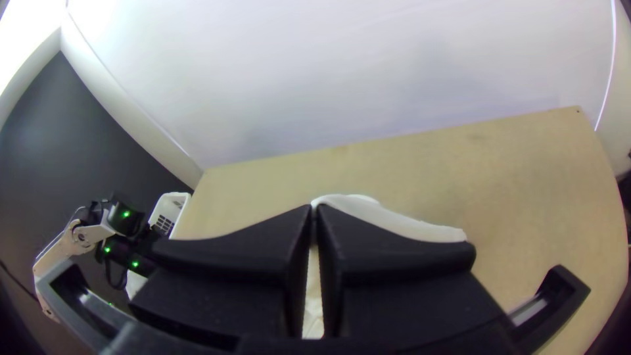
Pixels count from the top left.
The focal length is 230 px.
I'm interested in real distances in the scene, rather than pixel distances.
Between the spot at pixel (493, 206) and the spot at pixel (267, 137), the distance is 70.4 centimeters.
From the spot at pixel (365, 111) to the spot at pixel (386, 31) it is 23.3 centimeters.
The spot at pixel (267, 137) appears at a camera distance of 79.1 centimeters.
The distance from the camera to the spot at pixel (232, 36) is 50.1 centimeters.
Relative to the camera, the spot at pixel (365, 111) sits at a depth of 59.0 centimeters.
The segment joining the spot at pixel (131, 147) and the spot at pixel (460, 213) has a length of 184.0 centimeters.
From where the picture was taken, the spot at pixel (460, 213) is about 29.2 centimeters away.
